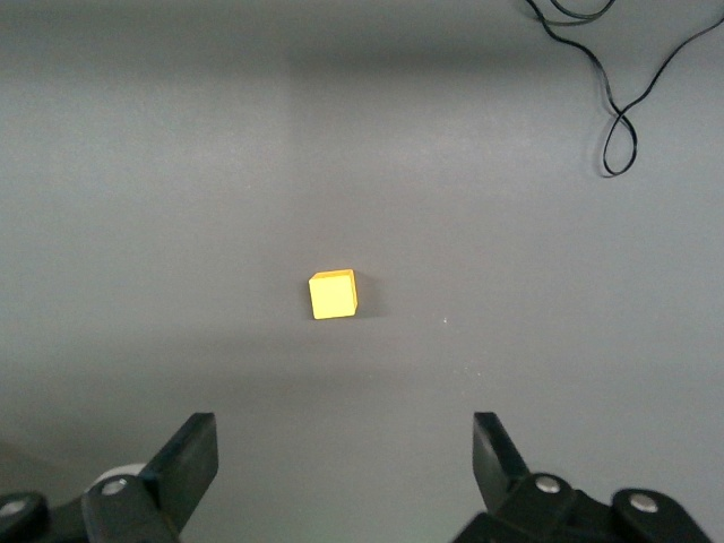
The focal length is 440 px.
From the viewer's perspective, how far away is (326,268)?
1.892 ft

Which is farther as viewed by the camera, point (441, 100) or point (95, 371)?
point (95, 371)

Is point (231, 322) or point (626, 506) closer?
point (626, 506)

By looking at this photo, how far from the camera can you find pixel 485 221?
21.97 inches

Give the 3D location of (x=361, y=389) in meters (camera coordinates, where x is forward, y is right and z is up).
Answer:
(0.601, -0.005, -0.160)

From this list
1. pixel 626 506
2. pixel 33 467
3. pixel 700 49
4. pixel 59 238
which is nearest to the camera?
pixel 626 506

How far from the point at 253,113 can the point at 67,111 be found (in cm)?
24.5

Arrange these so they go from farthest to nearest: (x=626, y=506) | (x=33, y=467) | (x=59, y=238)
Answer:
(x=33, y=467) → (x=59, y=238) → (x=626, y=506)

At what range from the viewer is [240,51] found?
0.539 meters

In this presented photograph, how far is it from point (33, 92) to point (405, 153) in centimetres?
48.5

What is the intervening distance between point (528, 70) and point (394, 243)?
266 mm

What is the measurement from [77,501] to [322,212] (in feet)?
1.571

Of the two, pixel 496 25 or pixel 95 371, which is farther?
pixel 95 371

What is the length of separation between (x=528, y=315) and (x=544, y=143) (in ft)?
0.719

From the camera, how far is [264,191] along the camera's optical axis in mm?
565

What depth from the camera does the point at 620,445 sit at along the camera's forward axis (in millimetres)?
597

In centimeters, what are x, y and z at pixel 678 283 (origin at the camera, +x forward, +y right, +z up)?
(55.9, 40.4, -1.3)

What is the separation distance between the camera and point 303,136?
1.810ft

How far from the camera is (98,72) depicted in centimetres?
55.1

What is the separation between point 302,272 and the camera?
1.899 feet

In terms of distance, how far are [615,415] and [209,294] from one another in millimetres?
575

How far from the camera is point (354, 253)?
0.572m

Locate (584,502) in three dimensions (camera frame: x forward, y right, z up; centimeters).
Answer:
(10.4, 5.3, -5.5)
